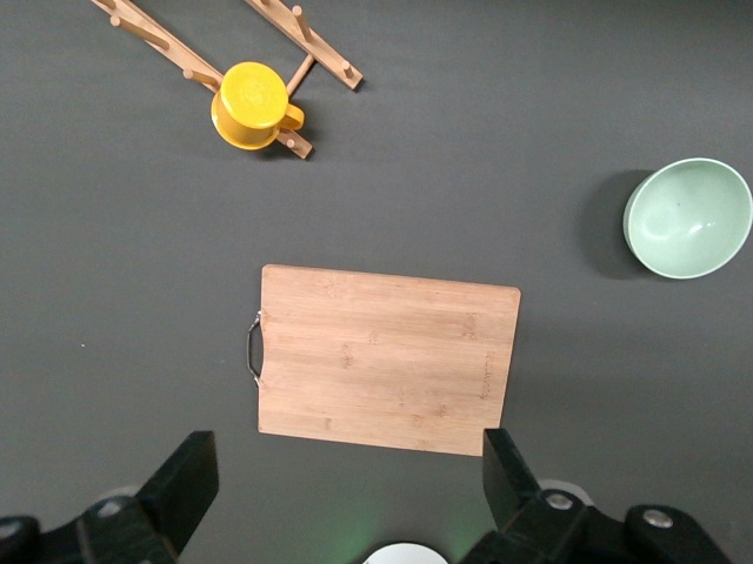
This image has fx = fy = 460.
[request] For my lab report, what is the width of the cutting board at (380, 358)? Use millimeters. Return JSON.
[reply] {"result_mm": 323}
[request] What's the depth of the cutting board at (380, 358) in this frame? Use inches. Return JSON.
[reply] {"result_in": 23.7}
